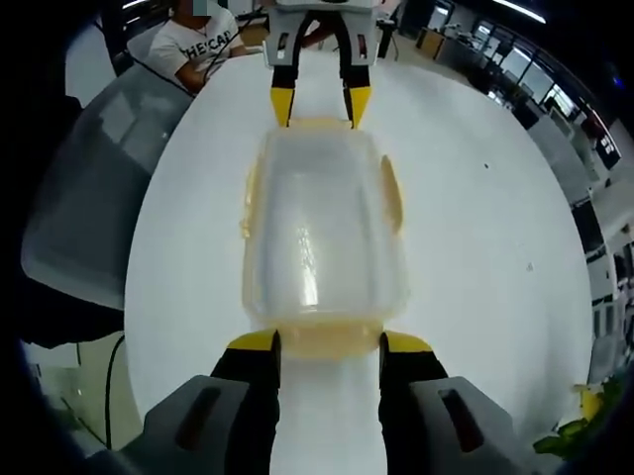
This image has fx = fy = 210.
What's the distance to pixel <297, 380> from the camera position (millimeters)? Roughly 163 mm.
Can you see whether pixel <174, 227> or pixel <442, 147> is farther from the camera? The farther one is pixel <442, 147>.
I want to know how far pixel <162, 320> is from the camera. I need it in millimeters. It's roughly 168 mm from the lens.
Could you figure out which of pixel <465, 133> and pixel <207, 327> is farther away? I'd go with pixel <465, 133>.
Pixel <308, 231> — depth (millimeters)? Roughly 192 mm from the viewpoint.
